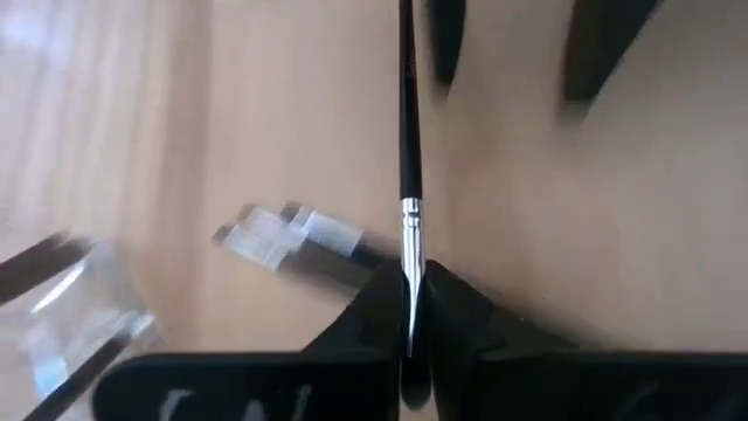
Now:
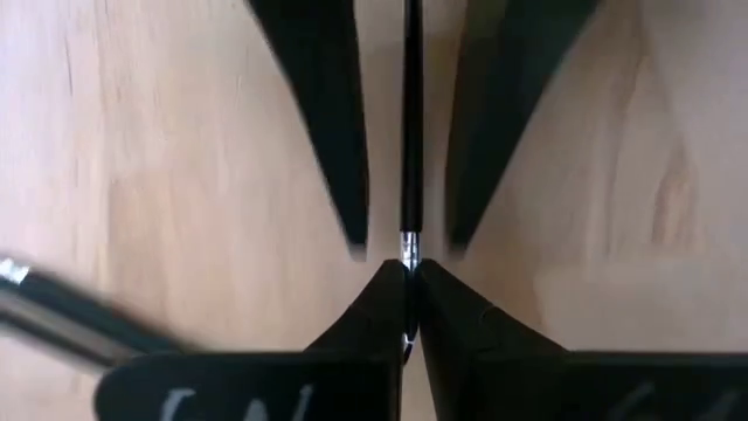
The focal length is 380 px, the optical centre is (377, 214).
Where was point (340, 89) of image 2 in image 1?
moved
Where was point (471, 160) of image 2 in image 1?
moved
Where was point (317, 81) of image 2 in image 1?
moved
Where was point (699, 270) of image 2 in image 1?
out of view
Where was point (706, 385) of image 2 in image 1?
on the gripper
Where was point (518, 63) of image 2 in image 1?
moved
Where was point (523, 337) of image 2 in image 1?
on the gripper
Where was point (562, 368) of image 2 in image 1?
on the gripper
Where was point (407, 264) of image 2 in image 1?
on the gripper
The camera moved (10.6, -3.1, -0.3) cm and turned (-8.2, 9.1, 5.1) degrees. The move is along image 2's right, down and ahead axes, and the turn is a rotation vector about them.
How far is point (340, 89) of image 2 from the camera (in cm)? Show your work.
Same point in image 1: it moved, so can't triangulate
Estimated depth ~ 7.2 cm
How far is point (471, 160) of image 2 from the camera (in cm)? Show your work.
Same point in image 1: it moved, so can't triangulate
Estimated depth ~ 7.7 cm
